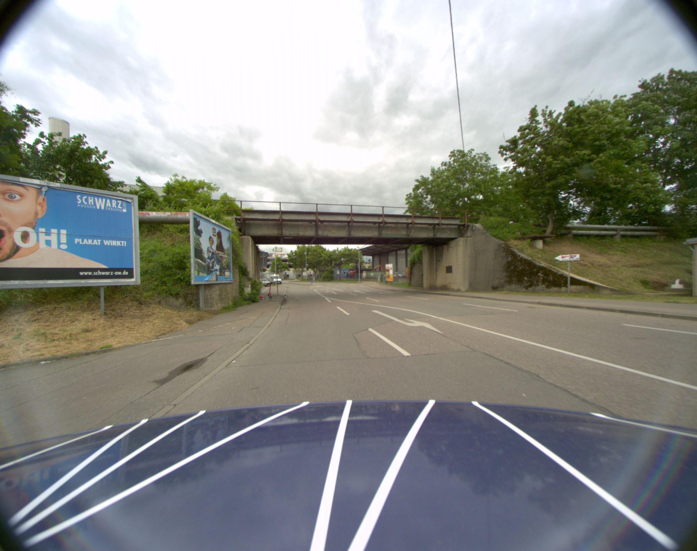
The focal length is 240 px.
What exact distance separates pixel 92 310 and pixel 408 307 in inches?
498

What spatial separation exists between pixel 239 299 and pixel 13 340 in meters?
8.68

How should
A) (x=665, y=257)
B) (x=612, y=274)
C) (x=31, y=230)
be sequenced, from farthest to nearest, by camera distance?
(x=665, y=257)
(x=612, y=274)
(x=31, y=230)

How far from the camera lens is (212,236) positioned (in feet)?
35.6

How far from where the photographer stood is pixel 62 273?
265 inches

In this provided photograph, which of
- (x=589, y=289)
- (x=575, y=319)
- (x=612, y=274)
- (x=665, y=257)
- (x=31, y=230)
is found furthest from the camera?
(x=665, y=257)

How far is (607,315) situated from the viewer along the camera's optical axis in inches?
338

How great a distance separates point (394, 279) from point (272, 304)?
23.2 m

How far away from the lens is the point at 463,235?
815 inches

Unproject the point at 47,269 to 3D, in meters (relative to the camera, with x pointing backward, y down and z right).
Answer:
(-6.57, -0.22, -8.09)

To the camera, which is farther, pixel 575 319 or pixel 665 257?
pixel 665 257

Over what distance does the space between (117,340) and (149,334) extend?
2.40 ft

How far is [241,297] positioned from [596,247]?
2631 centimetres

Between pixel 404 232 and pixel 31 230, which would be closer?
pixel 31 230

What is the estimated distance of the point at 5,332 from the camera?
6.11 metres

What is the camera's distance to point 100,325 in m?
7.05

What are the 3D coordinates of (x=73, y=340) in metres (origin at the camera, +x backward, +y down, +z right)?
(-6.08, 1.54, -6.87)

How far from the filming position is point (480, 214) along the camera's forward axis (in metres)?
30.5

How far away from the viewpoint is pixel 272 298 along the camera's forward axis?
19455mm

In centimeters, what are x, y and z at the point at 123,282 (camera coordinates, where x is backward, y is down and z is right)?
(-756, 13, -699)

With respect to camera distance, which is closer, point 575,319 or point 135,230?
point 135,230

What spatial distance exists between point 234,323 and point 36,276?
5.20 meters

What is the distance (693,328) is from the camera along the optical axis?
6.57 m
